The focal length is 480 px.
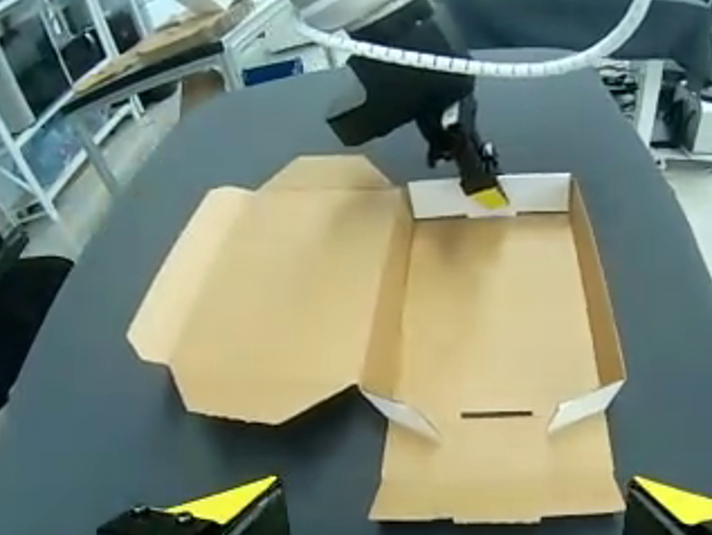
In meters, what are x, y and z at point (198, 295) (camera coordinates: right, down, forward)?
(-0.121, 0.019, 0.348)

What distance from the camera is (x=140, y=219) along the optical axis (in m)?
0.583

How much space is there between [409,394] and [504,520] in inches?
4.27

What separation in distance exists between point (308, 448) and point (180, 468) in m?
0.105

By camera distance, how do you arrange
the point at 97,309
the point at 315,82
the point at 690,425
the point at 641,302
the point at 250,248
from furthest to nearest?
the point at 315,82 > the point at 97,309 > the point at 250,248 > the point at 641,302 > the point at 690,425

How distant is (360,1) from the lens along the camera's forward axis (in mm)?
251

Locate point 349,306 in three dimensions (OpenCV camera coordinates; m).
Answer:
(-0.005, 0.026, 0.321)

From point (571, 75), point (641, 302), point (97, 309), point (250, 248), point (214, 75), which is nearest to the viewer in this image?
point (641, 302)

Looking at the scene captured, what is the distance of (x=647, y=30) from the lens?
3.041 feet

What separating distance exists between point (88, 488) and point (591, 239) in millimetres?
454

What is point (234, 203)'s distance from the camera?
41.6cm

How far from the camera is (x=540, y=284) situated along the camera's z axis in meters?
0.340

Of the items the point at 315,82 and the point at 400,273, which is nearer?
the point at 400,273

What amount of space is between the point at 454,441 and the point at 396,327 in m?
0.097

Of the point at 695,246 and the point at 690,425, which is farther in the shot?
the point at 695,246

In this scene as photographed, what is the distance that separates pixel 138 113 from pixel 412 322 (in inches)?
135.75

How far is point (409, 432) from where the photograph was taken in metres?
0.286

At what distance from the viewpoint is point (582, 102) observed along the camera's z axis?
52.5cm

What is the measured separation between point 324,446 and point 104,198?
2.637 meters

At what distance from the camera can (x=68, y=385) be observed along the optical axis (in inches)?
16.17

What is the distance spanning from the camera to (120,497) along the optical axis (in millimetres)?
308

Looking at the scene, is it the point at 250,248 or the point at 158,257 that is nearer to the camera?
the point at 250,248

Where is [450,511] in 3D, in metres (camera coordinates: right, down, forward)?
(0.049, 0.136, 0.236)
